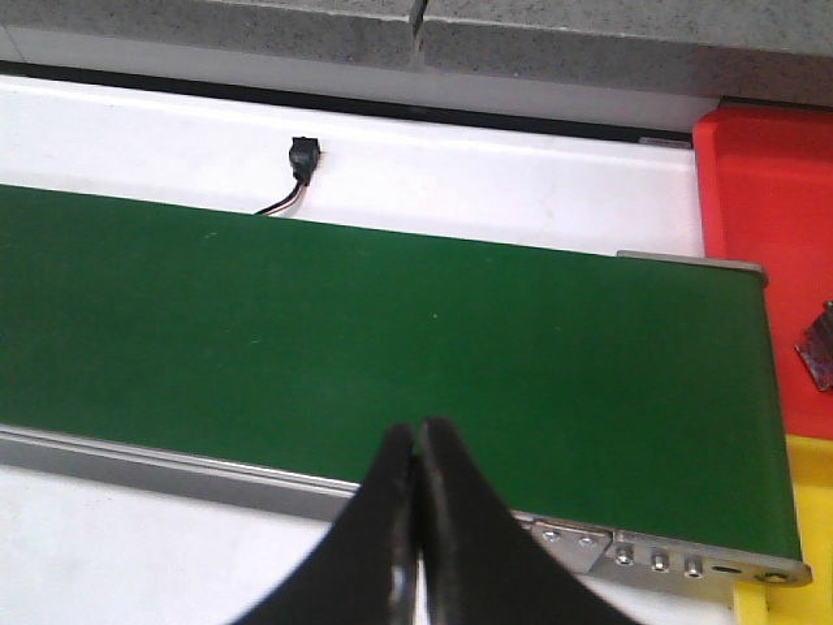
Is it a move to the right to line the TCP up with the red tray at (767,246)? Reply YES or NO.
YES.
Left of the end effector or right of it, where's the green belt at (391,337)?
Left.
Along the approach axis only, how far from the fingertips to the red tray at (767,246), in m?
0.327 m.
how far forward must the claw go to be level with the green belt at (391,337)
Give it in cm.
20.4 cm.
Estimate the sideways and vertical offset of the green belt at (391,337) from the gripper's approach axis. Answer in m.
Left 0.016 m, then down 0.065 m.
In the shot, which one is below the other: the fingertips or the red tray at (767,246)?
The fingertips.
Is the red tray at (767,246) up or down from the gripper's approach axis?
Down.
